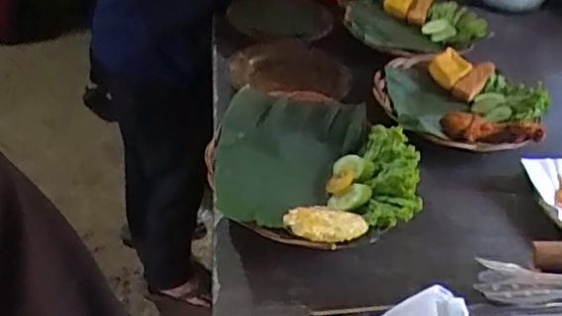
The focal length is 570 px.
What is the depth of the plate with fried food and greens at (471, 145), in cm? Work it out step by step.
Opposite edges: (373, 76), (534, 141)
True size ≈ 26.0 cm
Size in the image = sqrt((534 - 373)^2 + (141 - 76)^2) = 174 px
Depth = focal length * true size / size in the image = 570 * 26.0 / 174 = 85.2 cm
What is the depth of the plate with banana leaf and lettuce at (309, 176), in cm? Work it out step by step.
Opposite edges: (205, 158), (420, 158)
True size ≈ 26.2 cm
Size in the image = 420 - 205 = 215 px
Depth = focal length * true size / size in the image = 570 * 26.2 / 215 = 69.5 cm
